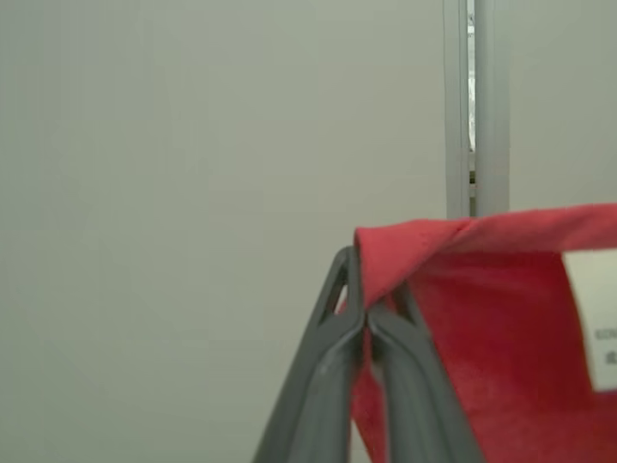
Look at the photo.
Query: Compute the depth of point (x=310, y=159) in camera coordinates. Measure in m.
Result: approx. 0.459 metres
Query: what depth is the plain pale wall at (x=82, y=159) at
Measure in m.
Result: approx. 0.442 metres
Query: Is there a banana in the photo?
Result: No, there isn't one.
Query: Give me the depth of point (x=365, y=87). Measure in m.
Result: approx. 0.454 metres
Query: In this picture, how far from the camera is point (x=561, y=42)? Measure in m.
Result: approx. 0.446 metres
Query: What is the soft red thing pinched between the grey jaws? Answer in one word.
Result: Cloth
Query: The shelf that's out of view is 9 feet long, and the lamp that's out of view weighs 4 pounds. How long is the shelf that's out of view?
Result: 9 feet long
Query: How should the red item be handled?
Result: Keep a firm grip on its edge and move it slowly so it doesn't slip or snag.
